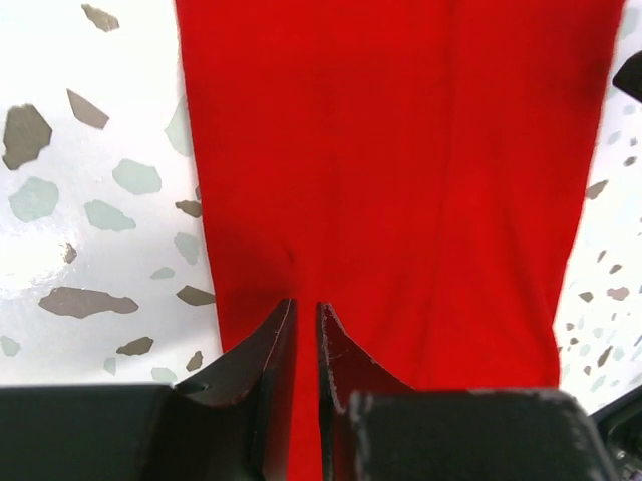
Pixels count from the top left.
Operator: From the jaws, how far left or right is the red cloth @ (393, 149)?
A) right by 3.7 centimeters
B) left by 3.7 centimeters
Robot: A
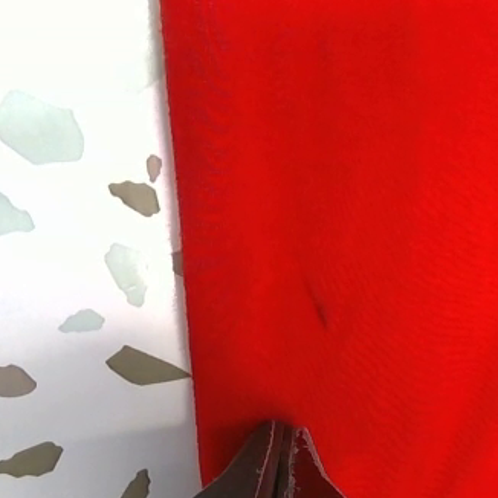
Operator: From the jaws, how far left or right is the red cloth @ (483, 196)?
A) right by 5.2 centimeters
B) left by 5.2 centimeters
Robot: A
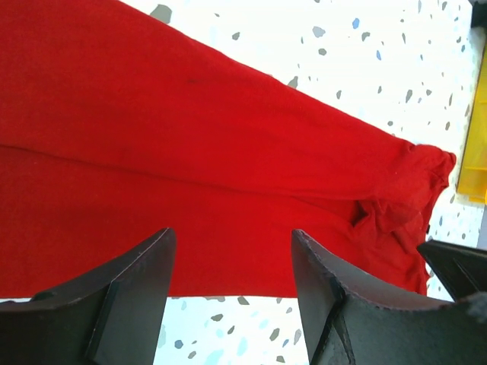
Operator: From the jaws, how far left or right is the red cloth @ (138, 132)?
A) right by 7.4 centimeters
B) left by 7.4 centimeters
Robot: B
